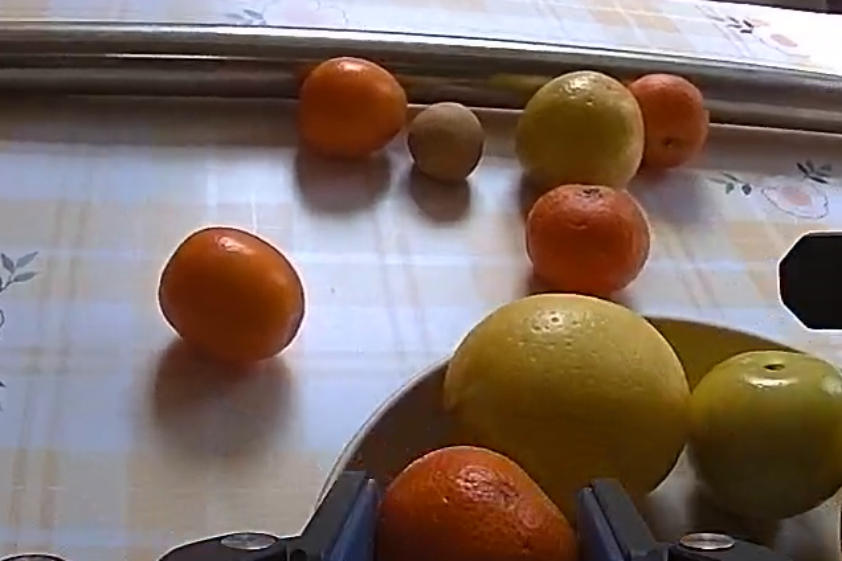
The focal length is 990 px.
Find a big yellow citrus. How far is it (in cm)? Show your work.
Position in the image: (568, 394)
Edges: (475, 325), (675, 463)
Apparent size = sqrt((675 - 475)^2 + (463 - 325)^2) = 243 px
Real size ≈ 5.7 cm
Distance = focal length * real size / apparent size = 990 * 5.7 / 243 = 23.2 cm
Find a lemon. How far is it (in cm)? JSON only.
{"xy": [581, 127], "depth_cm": 34.2}
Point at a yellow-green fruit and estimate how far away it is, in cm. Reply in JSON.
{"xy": [777, 434], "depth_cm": 23.6}
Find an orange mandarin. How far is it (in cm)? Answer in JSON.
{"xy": [475, 540], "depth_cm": 13.1}
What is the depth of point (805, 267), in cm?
18.4
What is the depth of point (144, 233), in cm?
30.5
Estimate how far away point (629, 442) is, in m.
0.219
